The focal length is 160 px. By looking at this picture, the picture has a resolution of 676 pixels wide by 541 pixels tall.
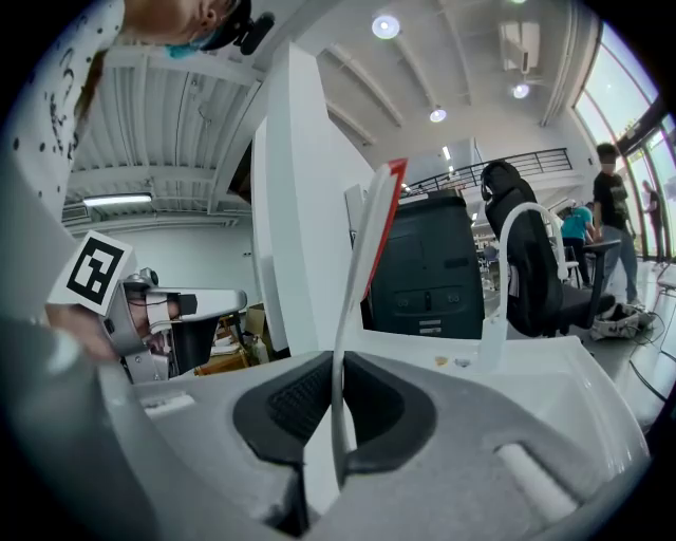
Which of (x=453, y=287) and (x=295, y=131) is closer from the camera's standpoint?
(x=295, y=131)

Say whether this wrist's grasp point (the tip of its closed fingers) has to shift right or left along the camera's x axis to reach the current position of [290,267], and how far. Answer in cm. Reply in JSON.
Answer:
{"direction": "left", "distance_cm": 15.1}

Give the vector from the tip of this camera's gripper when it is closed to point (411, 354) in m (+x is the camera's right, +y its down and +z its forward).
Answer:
(0.203, 0.180, 0.280)

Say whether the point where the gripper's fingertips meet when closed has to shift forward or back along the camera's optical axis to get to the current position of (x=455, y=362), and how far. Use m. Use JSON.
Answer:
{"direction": "forward", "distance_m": 0.194}

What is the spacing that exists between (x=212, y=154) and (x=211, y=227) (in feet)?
6.344

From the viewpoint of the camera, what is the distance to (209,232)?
293.2 centimetres

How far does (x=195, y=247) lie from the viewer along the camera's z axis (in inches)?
106.88

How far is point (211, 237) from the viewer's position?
2962 mm

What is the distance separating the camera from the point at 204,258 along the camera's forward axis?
283.4 centimetres

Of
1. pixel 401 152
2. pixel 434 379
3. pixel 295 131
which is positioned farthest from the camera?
pixel 401 152

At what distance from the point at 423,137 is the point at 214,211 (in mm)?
6572

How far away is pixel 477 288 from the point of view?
1.888 feet

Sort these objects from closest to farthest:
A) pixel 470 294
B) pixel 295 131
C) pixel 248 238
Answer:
1. pixel 295 131
2. pixel 470 294
3. pixel 248 238

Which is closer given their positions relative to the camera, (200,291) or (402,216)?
(200,291)

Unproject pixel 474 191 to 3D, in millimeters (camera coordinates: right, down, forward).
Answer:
(4287, -2490, 3865)

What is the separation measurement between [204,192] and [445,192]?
11.704ft

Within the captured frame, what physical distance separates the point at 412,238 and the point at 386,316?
0.395m

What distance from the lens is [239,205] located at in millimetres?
2907

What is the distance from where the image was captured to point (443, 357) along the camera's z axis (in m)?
0.333

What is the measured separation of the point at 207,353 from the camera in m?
0.144

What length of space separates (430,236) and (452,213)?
0.481ft

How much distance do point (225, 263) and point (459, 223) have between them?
158.63 inches

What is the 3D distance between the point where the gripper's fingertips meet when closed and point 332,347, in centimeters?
43.4

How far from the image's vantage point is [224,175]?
1773mm

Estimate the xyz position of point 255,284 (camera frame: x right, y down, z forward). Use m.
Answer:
(-2.059, 0.361, 3.582)

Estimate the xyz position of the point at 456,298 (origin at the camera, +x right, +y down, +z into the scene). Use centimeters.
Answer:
(51.0, 12.5, 60.0)

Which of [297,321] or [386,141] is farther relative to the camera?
[386,141]
